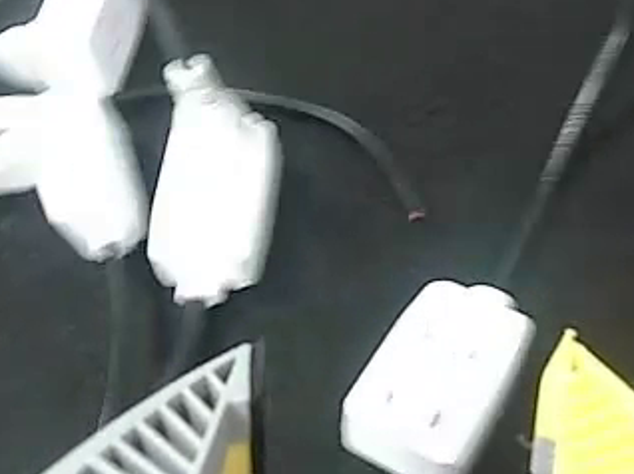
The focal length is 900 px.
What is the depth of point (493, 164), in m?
0.273
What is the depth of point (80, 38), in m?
0.282
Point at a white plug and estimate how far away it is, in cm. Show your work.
Pixel: (423, 403)
Endpoints: (388, 470), (487, 288)
Apparent span = sqrt((487 - 388)^2 + (470 - 288)^2) = 207 px
Real span: about 5.3 cm
Distance from the camera = focal length * real span / apparent span = 900 * 5.3 / 207 = 23.0 cm
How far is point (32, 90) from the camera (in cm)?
30.2
